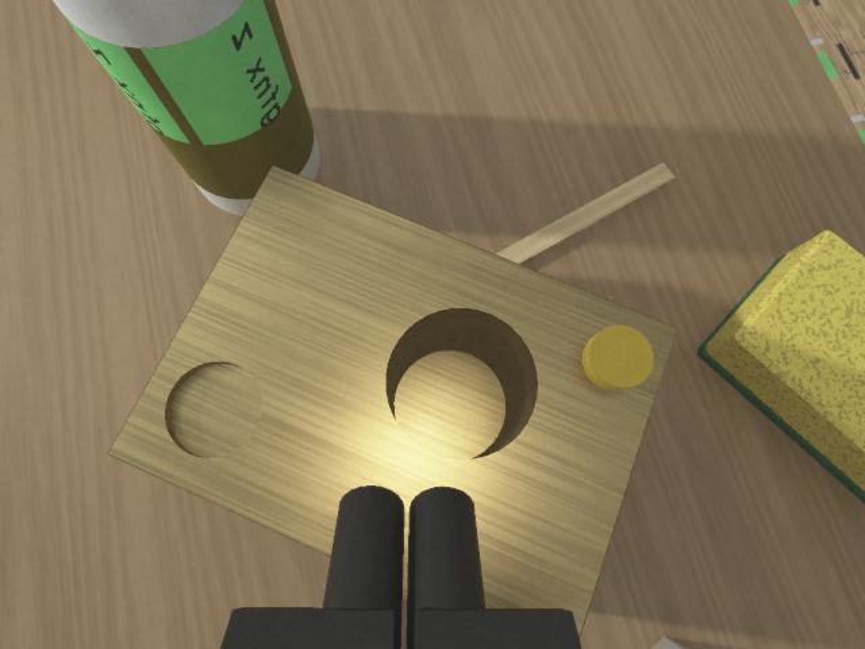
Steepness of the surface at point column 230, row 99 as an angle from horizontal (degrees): 90
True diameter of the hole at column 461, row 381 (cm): 4.1
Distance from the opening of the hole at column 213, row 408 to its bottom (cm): 0.4
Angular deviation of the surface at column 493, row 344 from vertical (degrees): 0
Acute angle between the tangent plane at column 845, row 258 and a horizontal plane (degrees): 0
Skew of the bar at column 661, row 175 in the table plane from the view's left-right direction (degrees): 30
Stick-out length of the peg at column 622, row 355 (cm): 0.7
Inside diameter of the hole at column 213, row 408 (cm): 2.5
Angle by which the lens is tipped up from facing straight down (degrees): 15
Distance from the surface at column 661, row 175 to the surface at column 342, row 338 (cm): 16.7
